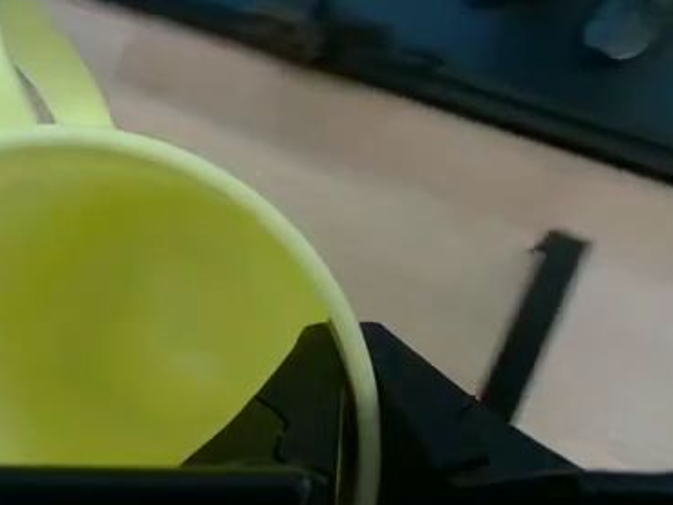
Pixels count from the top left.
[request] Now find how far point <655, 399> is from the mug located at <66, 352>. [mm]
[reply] I get 294 millimetres.
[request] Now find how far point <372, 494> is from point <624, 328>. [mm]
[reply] I get 281 millimetres.
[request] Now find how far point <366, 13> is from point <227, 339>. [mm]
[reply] I get 305 millimetres.
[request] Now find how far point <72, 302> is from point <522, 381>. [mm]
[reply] I get 262 millimetres.
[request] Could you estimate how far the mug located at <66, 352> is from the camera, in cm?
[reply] Somewhere near 13.0 centimetres.
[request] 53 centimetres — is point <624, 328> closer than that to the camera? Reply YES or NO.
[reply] YES
